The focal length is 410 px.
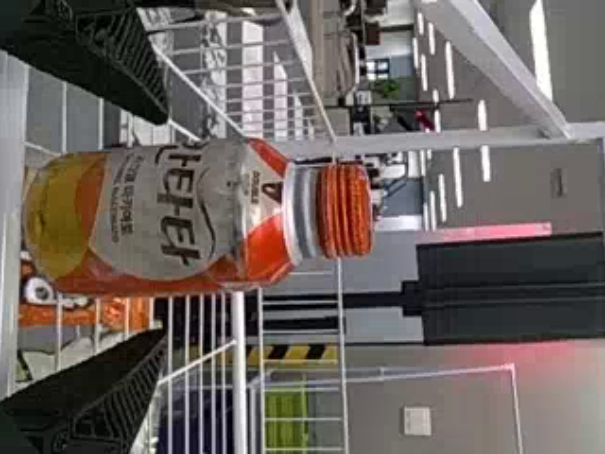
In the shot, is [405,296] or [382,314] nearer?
[405,296]

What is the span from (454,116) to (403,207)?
90.09 inches

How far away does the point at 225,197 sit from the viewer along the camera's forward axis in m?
0.146

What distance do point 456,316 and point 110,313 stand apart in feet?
3.675

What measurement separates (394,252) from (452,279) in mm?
798

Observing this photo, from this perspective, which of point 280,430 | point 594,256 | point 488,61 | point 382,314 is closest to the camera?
point 488,61

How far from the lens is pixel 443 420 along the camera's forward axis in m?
1.857

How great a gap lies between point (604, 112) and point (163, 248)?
12.046 feet

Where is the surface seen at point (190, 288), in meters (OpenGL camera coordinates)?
(-0.043, -0.024, -0.161)

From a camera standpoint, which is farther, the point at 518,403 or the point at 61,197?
the point at 518,403

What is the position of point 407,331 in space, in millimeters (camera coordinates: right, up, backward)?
(517, -516, -1980)

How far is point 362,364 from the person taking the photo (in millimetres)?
1994

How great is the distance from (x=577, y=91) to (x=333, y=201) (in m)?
3.970

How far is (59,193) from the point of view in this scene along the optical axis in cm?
16.1

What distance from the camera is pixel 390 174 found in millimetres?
8501

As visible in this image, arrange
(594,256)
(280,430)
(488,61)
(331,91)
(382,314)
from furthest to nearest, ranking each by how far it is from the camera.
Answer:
1. (331,91)
2. (382,314)
3. (280,430)
4. (594,256)
5. (488,61)

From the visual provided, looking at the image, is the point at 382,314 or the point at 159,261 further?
the point at 382,314

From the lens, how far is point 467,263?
51.01 inches

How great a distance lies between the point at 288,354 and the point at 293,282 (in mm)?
366

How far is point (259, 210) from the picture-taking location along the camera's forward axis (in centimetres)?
14.8

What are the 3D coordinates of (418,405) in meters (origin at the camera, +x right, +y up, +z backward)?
(0.548, -0.840, -1.885)

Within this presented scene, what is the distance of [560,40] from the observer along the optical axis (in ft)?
11.460

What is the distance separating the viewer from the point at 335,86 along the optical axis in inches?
299.85
